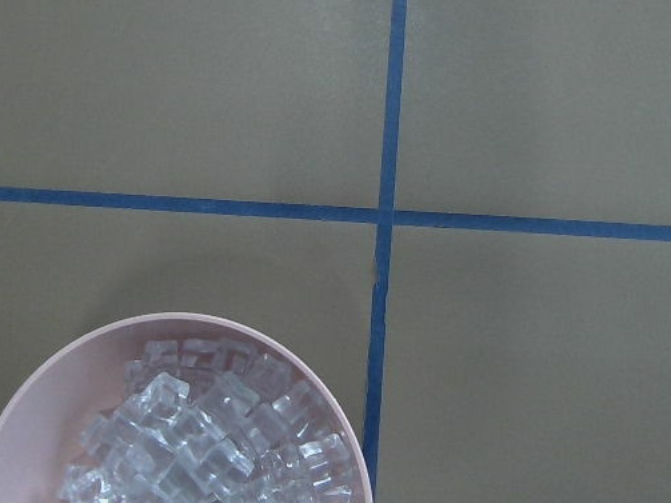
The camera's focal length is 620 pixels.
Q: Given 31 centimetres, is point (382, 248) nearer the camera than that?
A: no
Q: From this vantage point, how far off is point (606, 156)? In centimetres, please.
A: approx. 41 centimetres
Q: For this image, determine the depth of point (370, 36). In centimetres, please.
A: approx. 43 centimetres
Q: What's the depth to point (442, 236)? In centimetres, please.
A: approx. 41 centimetres
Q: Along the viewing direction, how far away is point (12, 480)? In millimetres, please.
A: approx. 337 millimetres
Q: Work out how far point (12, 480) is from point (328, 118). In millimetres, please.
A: approx. 287 millimetres
